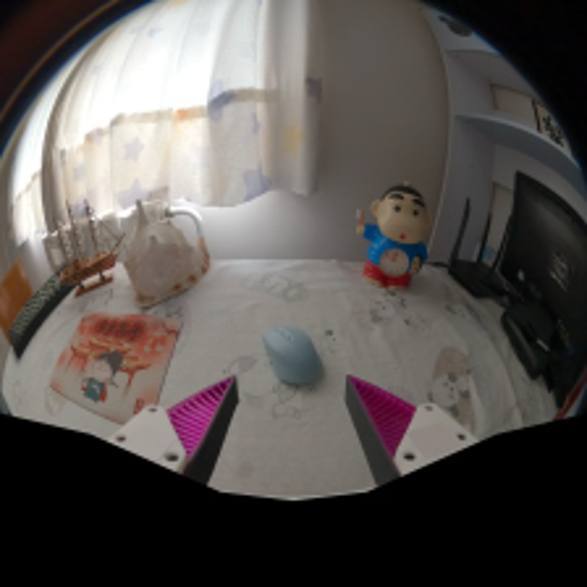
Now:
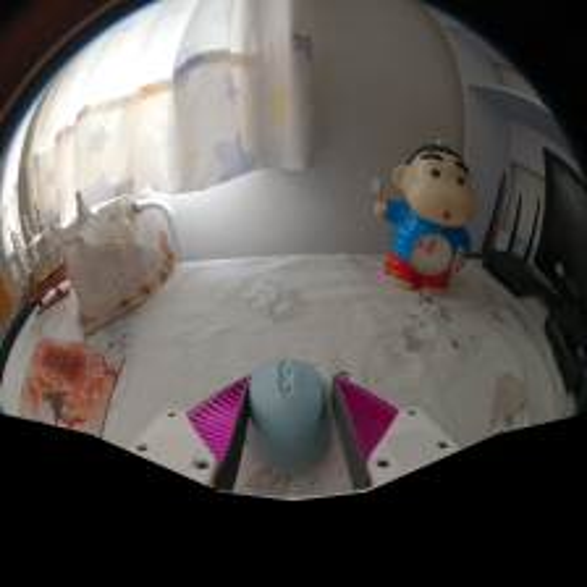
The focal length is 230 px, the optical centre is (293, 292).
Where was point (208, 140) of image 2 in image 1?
[238, 168]
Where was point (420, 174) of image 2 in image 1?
[388, 208]
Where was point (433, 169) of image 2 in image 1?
[396, 205]
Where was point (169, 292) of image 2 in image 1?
[209, 280]
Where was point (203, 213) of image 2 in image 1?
[224, 222]
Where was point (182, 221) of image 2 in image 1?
[209, 228]
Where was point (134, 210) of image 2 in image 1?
[167, 215]
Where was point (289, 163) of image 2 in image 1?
[297, 188]
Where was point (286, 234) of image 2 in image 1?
[292, 243]
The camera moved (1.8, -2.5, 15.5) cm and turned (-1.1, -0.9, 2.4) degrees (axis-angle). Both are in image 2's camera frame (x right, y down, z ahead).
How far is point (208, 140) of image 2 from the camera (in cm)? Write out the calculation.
Same point in image 1: (238, 168)
Lens distortion: too large to triangulate
Depth ≈ 33.3 cm
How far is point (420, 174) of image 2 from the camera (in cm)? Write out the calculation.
Same point in image 1: (388, 208)
Lens distortion: too large to triangulate
Depth ≈ 22.4 cm
